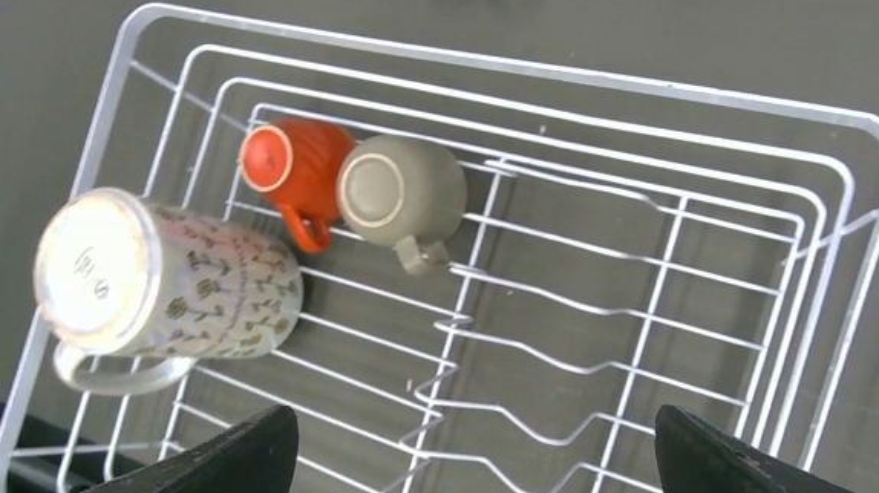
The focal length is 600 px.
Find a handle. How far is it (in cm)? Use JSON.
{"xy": [169, 371], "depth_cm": 33.4}
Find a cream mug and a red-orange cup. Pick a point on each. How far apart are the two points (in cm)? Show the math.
Cream mug: at (138, 277), depth ~ 29.0 cm
Red-orange cup: at (291, 159), depth ~ 33.9 cm
Gap in the image plane ~ 9.3 cm
Depth gap = 33.9 - 29.0 = 4.9 cm
Distance = sqrt(gap in the image plane**2 + depth gap**2) = sqrt(9.3**2 + 4.9**2) = 10.5 cm
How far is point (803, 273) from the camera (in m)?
0.33
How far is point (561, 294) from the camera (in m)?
0.37
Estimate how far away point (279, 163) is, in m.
0.34
